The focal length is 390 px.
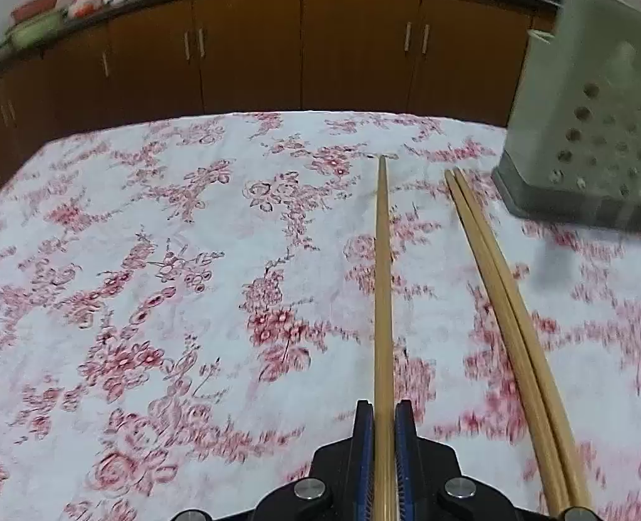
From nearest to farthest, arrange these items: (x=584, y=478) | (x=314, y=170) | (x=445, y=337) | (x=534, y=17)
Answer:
(x=584, y=478), (x=445, y=337), (x=314, y=170), (x=534, y=17)

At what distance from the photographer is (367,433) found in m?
0.094

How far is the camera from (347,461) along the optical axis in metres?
0.082

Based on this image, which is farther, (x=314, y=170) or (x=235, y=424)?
(x=314, y=170)

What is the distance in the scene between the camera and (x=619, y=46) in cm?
12.4

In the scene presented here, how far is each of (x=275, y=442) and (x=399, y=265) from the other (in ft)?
0.328

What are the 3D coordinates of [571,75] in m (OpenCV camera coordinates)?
(0.116, -0.097, 0.144)

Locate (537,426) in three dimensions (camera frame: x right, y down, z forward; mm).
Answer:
(76, 58, 112)

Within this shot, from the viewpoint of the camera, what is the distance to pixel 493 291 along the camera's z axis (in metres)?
0.162

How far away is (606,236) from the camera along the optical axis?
19.9cm

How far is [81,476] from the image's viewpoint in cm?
10.8

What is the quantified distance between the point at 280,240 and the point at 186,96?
4.570 feet

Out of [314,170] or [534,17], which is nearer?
[314,170]

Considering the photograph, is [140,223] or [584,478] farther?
[140,223]

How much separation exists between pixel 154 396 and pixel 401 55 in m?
1.320

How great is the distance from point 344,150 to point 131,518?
24.7 centimetres

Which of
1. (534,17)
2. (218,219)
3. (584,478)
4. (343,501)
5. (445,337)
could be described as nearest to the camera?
(343,501)

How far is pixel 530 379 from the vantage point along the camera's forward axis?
126 mm

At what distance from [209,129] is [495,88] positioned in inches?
48.43

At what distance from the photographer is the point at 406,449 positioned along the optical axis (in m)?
0.084

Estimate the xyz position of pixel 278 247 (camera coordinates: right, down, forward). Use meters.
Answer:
(-0.021, -0.007, 0.192)

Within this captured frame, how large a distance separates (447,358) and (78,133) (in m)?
1.866

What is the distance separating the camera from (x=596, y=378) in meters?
0.127
